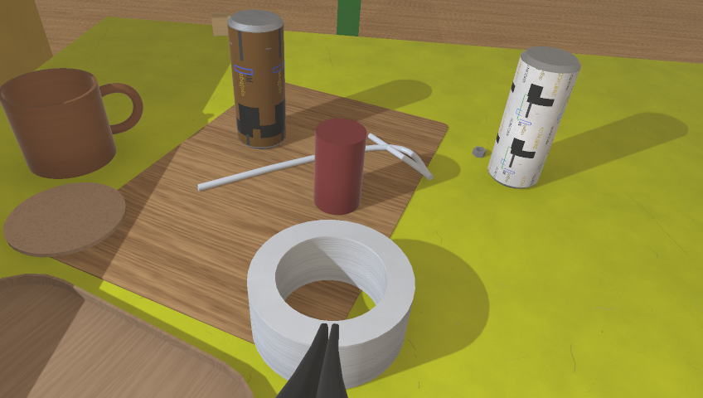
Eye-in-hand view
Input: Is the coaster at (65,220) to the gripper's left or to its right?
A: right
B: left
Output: B
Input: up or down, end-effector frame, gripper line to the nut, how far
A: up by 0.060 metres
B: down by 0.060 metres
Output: A
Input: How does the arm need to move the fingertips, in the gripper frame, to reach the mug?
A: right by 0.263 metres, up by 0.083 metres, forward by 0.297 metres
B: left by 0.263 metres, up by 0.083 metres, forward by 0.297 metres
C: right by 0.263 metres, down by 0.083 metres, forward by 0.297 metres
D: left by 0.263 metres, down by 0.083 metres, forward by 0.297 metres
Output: B
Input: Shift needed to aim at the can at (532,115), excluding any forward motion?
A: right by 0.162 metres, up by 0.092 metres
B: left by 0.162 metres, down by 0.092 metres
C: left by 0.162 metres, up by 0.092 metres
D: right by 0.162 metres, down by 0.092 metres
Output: A
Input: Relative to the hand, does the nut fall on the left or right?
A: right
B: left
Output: A
